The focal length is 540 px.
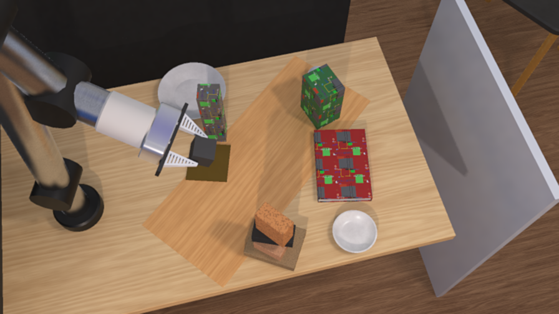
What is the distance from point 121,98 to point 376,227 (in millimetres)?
613

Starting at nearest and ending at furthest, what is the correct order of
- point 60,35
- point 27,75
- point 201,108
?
point 27,75 < point 201,108 < point 60,35

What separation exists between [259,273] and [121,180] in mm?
377

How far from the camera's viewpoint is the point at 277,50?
5.658 ft

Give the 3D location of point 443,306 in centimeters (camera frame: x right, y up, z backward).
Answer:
(55.7, -50.8, -184.7)

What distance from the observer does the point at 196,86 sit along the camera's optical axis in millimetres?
1334

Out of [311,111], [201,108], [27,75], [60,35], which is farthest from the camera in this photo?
[60,35]

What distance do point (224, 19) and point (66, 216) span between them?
28.05 inches

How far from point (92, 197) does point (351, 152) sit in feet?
1.903

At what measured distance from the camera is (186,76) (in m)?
1.343

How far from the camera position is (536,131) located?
215.0 cm

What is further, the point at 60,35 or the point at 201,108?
the point at 60,35

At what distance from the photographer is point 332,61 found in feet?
4.504

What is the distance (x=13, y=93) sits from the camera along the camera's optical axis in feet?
2.377

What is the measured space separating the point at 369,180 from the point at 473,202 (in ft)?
1.246

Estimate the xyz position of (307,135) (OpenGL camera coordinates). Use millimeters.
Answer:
(65, 51, -1277)

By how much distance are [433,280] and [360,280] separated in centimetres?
24.6

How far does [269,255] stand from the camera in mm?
1123

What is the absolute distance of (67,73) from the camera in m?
0.776

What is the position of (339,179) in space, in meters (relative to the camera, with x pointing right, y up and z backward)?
(0.134, -0.049, -1.207)

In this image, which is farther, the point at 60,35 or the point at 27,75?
the point at 60,35

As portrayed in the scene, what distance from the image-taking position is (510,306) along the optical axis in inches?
72.68

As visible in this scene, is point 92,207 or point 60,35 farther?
point 60,35
